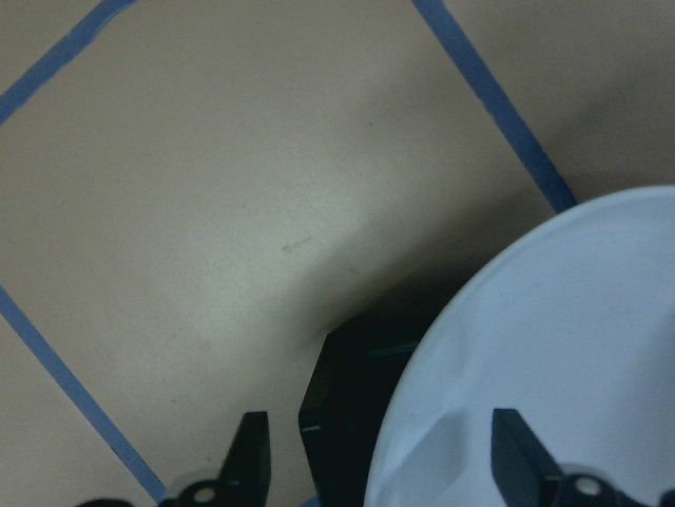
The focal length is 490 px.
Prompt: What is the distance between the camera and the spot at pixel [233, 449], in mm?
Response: Roughly 128 mm from the viewpoint.

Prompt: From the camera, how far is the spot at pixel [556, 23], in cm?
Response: 19.4 cm.

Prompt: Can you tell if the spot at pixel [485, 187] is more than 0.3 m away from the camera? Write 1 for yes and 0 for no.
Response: 0

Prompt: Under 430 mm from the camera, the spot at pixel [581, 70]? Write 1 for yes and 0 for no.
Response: 1

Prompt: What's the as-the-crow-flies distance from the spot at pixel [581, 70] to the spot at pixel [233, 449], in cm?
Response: About 19.0 cm apart.

